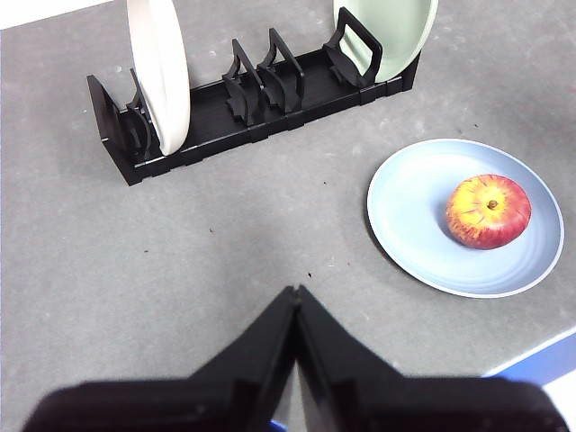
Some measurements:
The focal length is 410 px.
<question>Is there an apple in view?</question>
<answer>yes</answer>
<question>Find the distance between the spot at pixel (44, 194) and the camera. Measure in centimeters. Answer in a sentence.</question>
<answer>In camera coordinates, the spot at pixel (44, 194) has a depth of 49.7 cm.</answer>
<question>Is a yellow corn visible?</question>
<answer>no</answer>
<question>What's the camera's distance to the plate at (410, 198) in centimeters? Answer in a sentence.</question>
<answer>The depth of the plate at (410, 198) is 46.6 cm.</answer>
